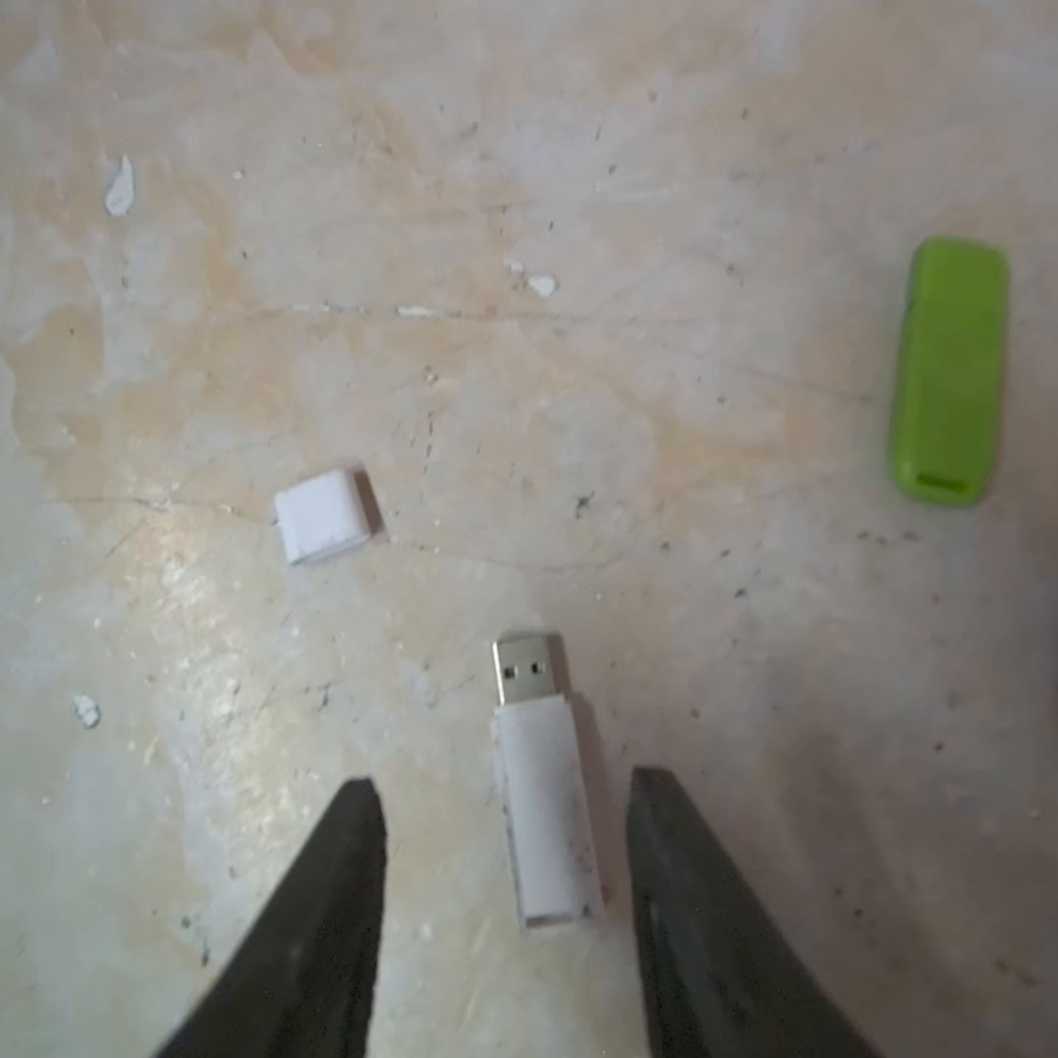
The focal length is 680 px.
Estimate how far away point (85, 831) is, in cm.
15.2
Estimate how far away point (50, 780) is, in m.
0.15
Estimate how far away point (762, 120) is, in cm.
17.8
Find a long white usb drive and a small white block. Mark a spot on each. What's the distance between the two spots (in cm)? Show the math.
Long white usb drive: at (549, 832), depth ~ 14.1 cm
Small white block: at (320, 511), depth ~ 15.6 cm
Difference in the image plane ~ 7.9 cm
Depth difference = 15.6 - 14.1 = 1.5 cm
Straight-line distance = sqrt(difference in the image plane**2 + depth difference**2) = sqrt(7.9**2 + 1.5**2) = 8.0 cm
